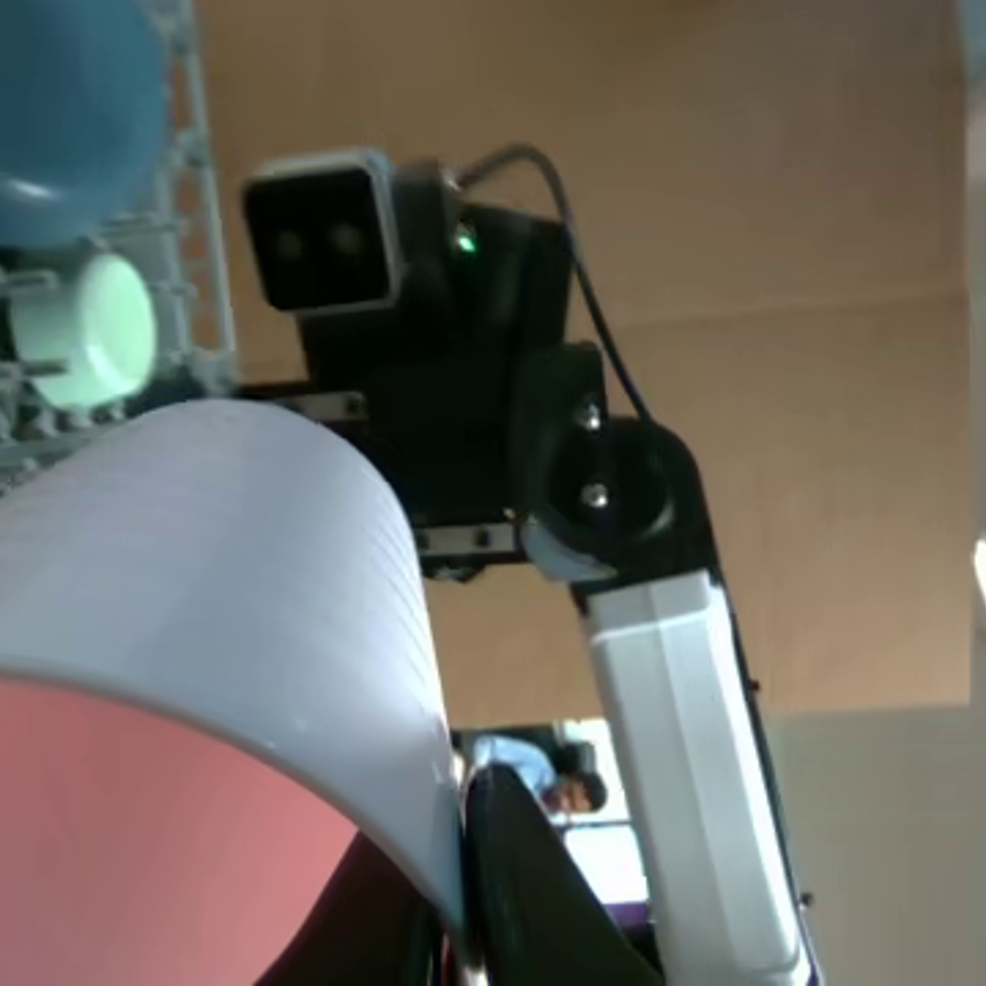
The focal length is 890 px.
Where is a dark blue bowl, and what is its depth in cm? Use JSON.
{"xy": [42, 110], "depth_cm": 47.9}
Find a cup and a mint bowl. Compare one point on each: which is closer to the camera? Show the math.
Cup: at (121, 631), depth ~ 6.2 cm
Mint bowl: at (94, 313), depth ~ 57.2 cm
Compare the depths: 6.2 < 57.2
Answer: cup
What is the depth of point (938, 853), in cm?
335.1
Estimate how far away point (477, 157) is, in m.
0.844
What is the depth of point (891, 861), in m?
3.376
